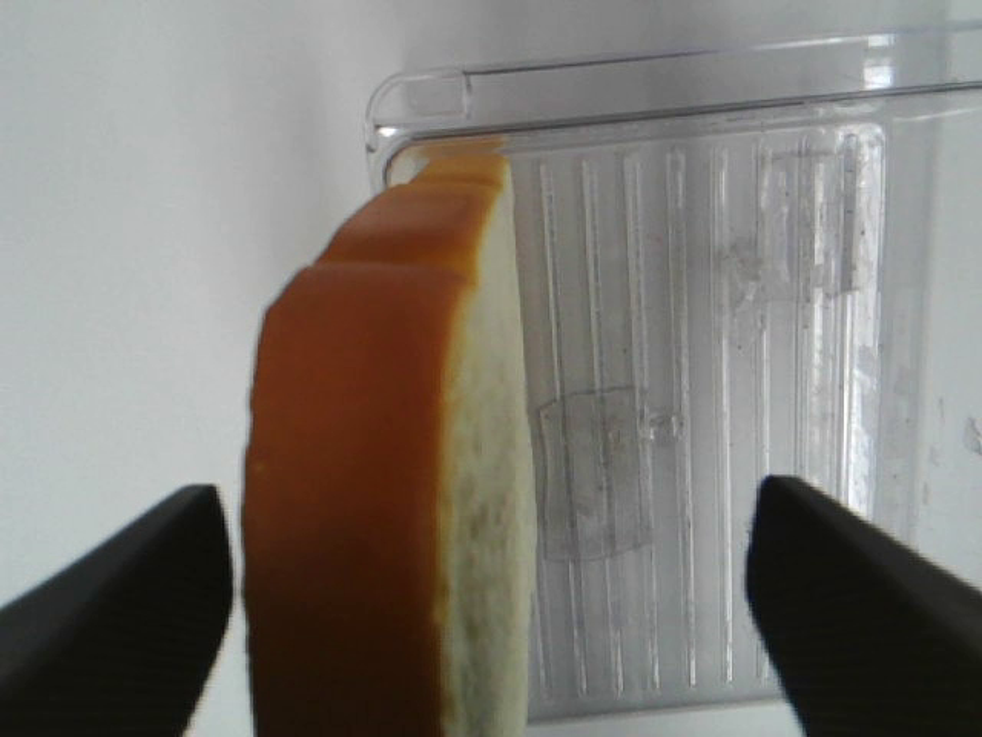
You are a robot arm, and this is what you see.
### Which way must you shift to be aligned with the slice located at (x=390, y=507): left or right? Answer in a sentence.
In the photo, the slice located at (x=390, y=507) is found to the left of the gripper.

